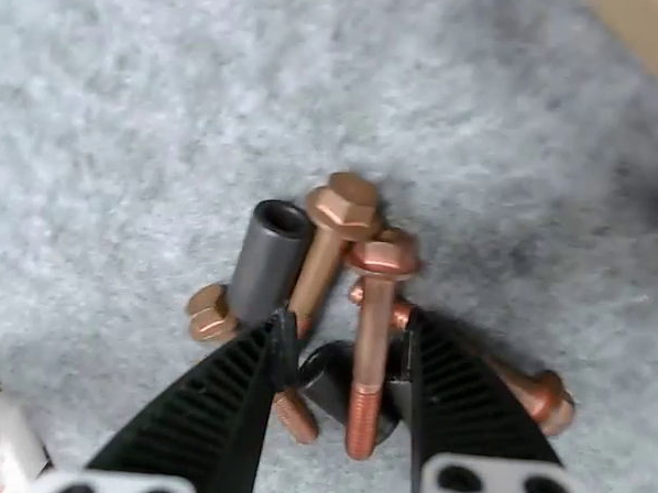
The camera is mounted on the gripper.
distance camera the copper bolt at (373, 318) 13.4 cm
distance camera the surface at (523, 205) 12.7 cm
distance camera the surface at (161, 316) 17.2 cm
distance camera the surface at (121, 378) 19.4 cm
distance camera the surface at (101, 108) 12.8 cm
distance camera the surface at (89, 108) 12.9 cm
